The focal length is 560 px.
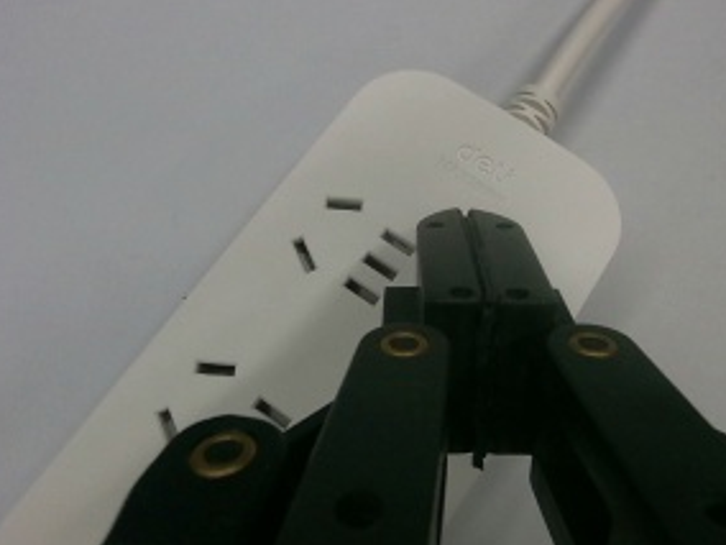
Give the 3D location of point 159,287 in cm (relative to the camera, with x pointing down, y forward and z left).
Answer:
(0.4, 14.8, 5.2)

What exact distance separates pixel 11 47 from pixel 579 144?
0.168 m

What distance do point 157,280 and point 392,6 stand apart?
0.349ft

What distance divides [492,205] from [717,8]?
119 millimetres

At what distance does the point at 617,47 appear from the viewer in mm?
162

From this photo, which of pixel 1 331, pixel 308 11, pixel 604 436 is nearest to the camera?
pixel 604 436

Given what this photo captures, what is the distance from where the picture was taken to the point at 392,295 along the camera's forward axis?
0.093m

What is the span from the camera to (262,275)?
4.53 inches

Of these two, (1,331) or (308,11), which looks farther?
(308,11)

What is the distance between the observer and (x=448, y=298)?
0.080 m

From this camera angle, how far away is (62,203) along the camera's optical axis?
0.517 feet

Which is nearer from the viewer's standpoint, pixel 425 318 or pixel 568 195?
pixel 425 318

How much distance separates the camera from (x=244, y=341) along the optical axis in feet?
0.364

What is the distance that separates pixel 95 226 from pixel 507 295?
11.9cm

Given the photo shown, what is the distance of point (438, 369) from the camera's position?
0.070m

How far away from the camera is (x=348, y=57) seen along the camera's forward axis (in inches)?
6.54

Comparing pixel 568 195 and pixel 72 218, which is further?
pixel 72 218

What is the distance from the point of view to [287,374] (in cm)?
10.8

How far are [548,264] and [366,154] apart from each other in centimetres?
4.5

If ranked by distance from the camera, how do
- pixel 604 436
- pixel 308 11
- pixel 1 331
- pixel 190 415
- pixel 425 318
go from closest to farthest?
pixel 604 436 → pixel 425 318 → pixel 190 415 → pixel 1 331 → pixel 308 11

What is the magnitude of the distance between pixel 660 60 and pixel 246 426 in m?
0.162

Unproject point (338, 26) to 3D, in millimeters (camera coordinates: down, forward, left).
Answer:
(-74, 170, 7)

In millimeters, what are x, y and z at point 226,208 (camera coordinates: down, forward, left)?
(-17, 154, 36)
